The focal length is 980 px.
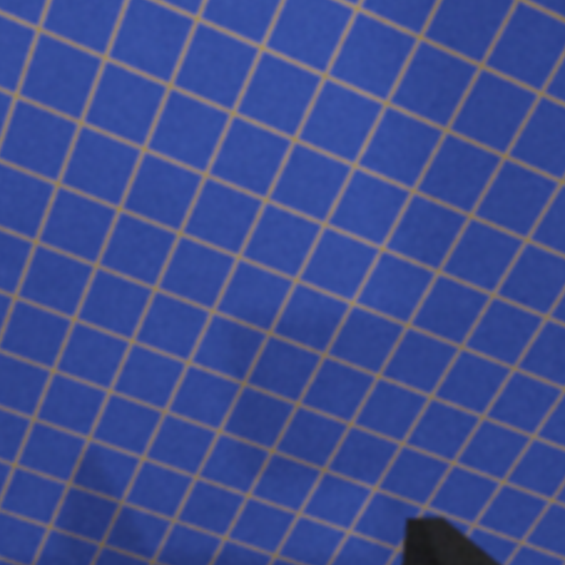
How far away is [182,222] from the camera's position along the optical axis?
222 mm

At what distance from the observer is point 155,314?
0.752 ft

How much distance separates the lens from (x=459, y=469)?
253 mm

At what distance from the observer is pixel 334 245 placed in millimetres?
227

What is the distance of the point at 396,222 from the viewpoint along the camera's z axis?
22.7 cm
